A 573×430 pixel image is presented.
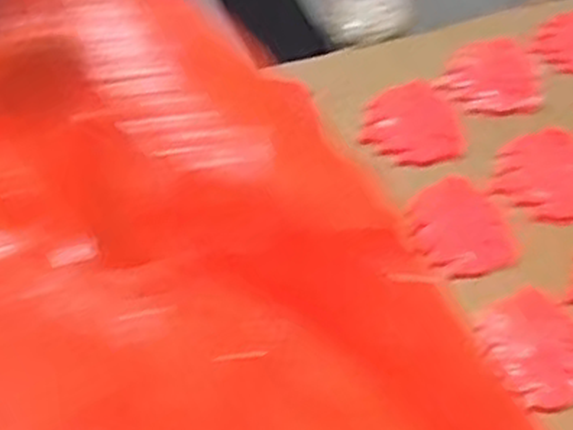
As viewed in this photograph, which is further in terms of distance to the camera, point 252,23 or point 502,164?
point 252,23

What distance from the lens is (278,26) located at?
3.150 feet

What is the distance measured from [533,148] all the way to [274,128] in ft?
1.61

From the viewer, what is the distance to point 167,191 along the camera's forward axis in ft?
0.71

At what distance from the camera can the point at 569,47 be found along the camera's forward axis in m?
0.74

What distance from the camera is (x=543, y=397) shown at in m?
0.54

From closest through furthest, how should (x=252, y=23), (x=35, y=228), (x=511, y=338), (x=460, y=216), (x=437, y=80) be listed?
(x=35, y=228) → (x=511, y=338) → (x=460, y=216) → (x=437, y=80) → (x=252, y=23)

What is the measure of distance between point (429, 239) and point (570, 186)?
4.95 inches

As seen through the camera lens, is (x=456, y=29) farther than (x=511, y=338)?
Yes

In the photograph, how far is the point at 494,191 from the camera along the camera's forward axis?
2.121ft

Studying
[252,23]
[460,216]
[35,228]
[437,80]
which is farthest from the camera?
[252,23]

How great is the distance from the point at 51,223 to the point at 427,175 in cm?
45.7

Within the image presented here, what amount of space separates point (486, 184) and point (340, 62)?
17.1cm

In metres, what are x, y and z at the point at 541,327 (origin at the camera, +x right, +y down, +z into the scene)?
(0.171, 0.075, 0.565)

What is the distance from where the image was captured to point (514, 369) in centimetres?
54.8

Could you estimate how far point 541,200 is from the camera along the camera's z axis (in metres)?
0.64

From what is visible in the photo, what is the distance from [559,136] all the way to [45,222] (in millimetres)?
526

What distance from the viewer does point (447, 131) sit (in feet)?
2.22

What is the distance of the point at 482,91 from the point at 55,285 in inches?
22.34

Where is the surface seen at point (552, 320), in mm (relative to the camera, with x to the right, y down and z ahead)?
(178, 71, 568)

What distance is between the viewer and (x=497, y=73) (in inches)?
27.93

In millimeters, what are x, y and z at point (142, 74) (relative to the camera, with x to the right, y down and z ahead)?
(-38, -37, 221)
